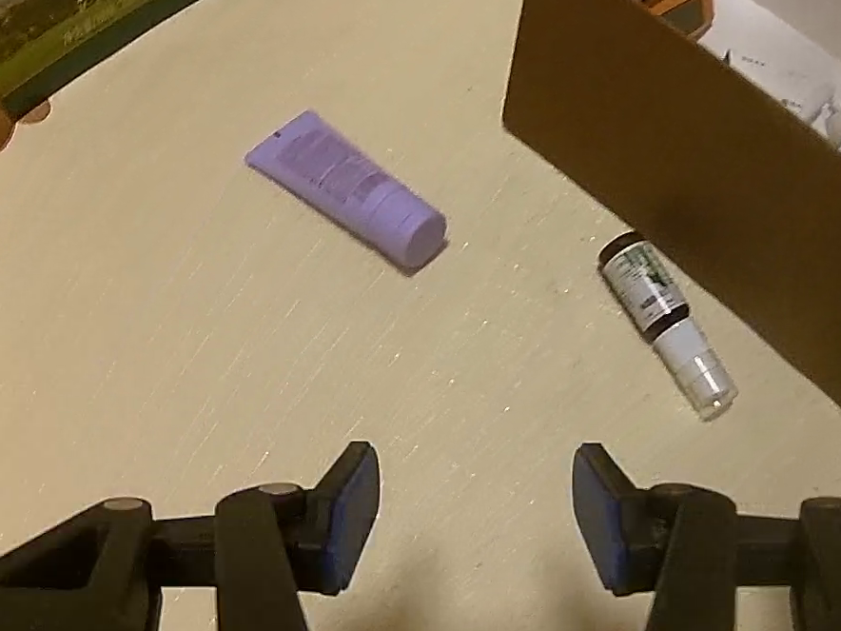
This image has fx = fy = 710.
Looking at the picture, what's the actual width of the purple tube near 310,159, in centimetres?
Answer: Around 3.2 centimetres.
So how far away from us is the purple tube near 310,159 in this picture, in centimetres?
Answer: Around 33.3 centimetres.
